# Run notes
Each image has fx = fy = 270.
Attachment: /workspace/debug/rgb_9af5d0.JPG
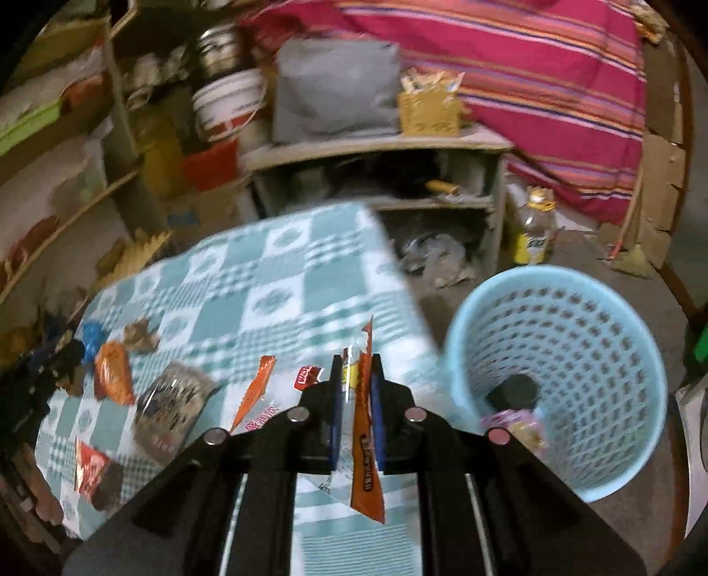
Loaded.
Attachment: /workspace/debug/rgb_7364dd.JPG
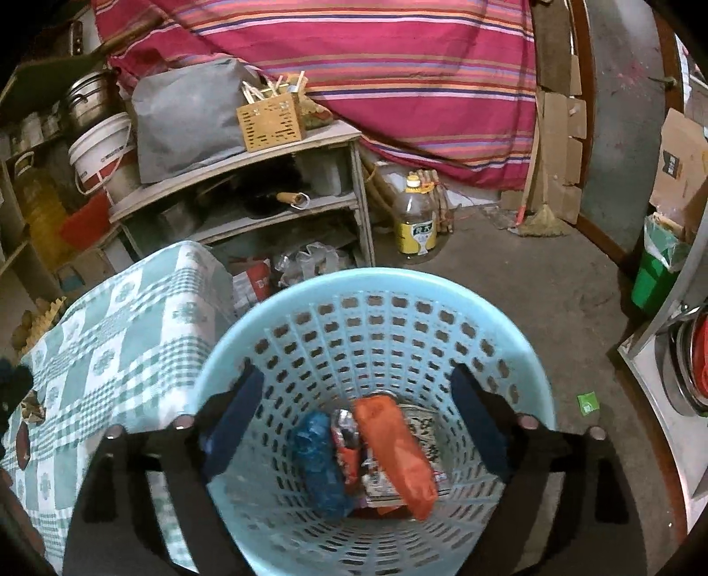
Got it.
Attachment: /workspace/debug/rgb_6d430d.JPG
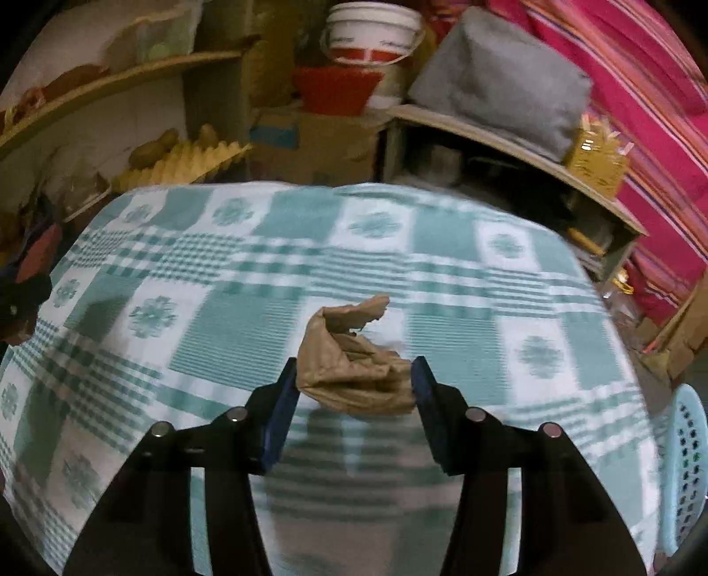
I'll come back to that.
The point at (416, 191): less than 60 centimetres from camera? Yes
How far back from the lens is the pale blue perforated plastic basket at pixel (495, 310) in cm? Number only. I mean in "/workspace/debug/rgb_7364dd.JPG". 18.9
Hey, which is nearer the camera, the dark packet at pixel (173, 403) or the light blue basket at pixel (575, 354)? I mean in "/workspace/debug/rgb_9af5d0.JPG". dark packet
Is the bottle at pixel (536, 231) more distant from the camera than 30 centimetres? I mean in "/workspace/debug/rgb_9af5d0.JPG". Yes
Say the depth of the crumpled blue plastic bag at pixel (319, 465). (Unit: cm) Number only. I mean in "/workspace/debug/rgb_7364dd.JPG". 24.5
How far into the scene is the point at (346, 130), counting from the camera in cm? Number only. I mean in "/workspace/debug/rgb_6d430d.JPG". 50.3
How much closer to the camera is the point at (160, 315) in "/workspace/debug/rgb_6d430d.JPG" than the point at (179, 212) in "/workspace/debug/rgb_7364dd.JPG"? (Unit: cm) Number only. 53.3
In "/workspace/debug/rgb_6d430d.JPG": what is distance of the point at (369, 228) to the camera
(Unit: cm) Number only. 27.3
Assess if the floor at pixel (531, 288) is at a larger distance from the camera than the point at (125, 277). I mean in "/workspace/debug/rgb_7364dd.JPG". Yes
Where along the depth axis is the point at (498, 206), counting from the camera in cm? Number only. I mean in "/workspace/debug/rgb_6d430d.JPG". 67.1
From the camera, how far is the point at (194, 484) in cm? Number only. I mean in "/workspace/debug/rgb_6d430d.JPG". 10.2
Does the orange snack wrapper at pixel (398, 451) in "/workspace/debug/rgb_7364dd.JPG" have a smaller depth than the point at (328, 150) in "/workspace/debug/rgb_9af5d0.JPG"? Yes
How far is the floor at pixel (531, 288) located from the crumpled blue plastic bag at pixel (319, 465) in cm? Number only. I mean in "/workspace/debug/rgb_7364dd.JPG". 94.8
